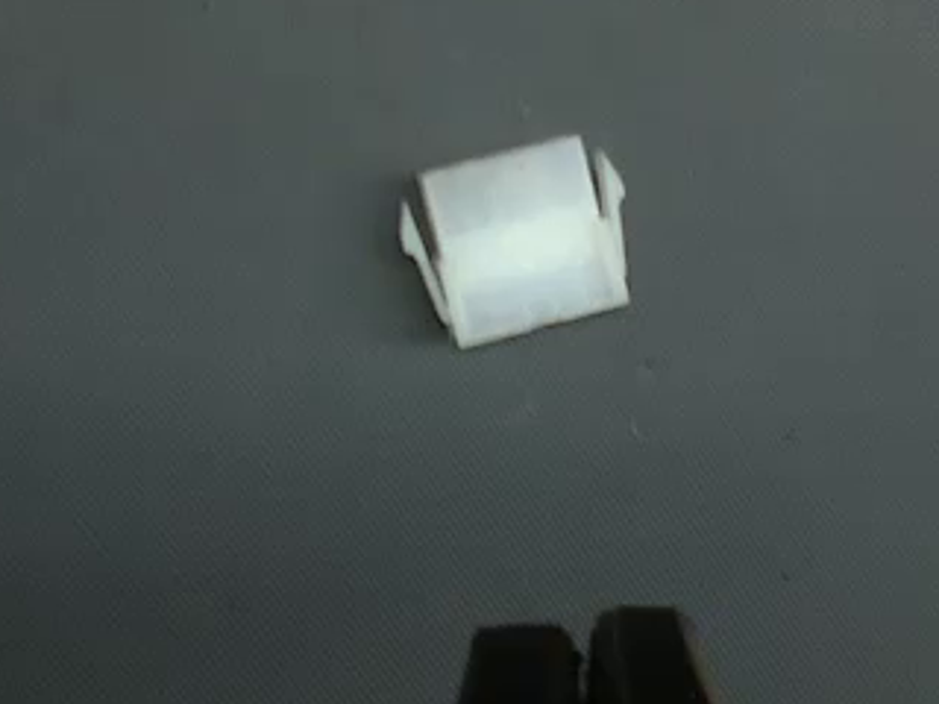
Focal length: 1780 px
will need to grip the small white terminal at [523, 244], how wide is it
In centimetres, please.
2.9 centimetres wide.

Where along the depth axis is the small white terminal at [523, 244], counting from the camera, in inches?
Maybe 9.5 inches.

